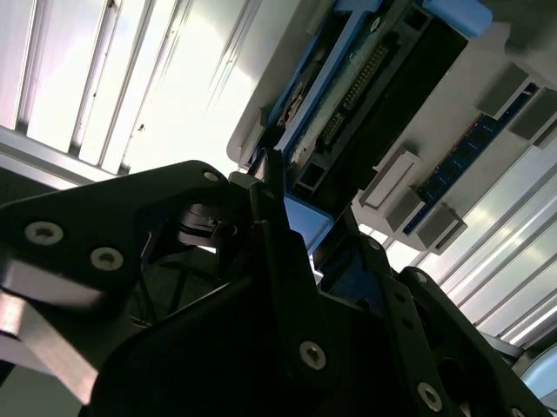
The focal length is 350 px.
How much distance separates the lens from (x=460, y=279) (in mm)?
352

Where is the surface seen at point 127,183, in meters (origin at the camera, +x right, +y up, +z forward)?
(-0.038, 0.006, 0.087)

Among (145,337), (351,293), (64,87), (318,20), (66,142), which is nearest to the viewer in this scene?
(145,337)

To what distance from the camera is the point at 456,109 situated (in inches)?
10.06

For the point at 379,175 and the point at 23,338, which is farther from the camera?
the point at 379,175

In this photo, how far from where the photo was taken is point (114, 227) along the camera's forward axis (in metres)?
0.073

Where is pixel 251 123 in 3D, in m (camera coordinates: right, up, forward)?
(-0.019, 0.063, 0.263)

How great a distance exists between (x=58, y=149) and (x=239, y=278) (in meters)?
0.256

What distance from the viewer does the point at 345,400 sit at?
6.5 centimetres

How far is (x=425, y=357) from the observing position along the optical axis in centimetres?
7.6

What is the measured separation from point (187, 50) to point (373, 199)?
0.181m

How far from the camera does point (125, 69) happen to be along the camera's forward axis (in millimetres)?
246

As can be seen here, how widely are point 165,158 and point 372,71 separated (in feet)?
0.708

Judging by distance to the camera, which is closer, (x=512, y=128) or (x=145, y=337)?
(x=145, y=337)

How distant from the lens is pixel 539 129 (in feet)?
0.795

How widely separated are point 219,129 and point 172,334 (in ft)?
0.730

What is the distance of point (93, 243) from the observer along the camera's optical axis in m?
0.067

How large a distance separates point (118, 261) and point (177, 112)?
0.713ft

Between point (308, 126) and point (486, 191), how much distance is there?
0.795ft

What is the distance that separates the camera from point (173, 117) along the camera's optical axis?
0.866 ft

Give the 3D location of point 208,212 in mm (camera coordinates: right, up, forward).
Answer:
(-21, -2, 104)

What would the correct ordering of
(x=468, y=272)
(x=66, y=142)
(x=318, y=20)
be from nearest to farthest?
1. (x=318, y=20)
2. (x=66, y=142)
3. (x=468, y=272)
